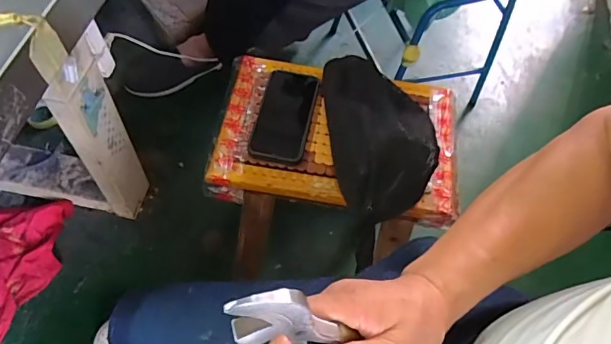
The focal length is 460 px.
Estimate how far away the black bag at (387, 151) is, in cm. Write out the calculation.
Endpoints: (330, 60), (372, 262)
Real size ≈ 29.8 cm
Size in the image = sqrt((372 - 330)^2 + (262 - 60)^2) = 206 px
Depth = focal length * real size / size in the image = 460 * 29.8 / 206 = 66.5 cm
